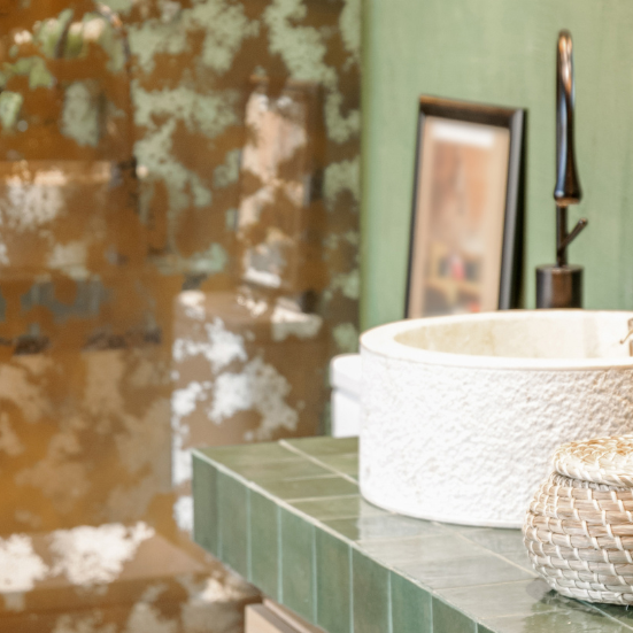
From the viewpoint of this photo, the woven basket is 6.3 ft away.
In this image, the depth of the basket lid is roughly 6.5 ft.
